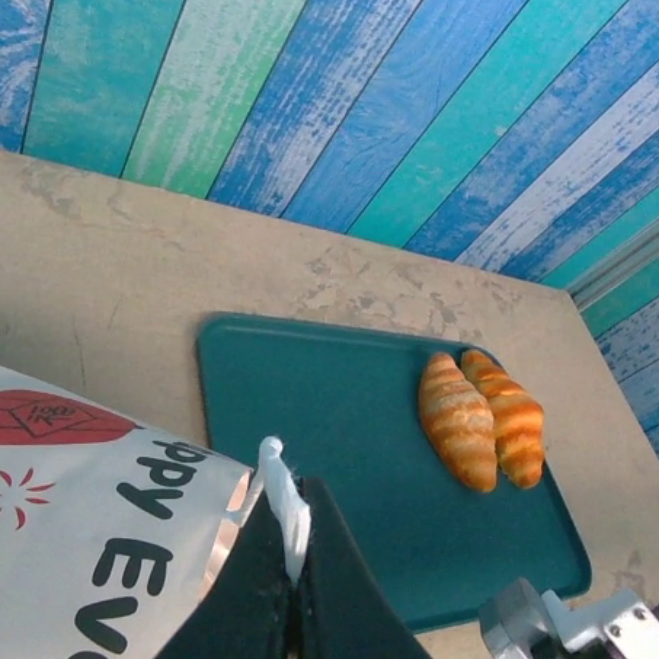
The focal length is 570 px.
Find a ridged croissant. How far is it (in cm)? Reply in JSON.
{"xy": [454, 412], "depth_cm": 52.9}
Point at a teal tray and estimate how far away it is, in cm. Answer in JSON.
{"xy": [332, 390], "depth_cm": 52.5}
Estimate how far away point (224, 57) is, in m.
0.50
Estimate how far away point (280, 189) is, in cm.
64.1
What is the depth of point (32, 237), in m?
0.47
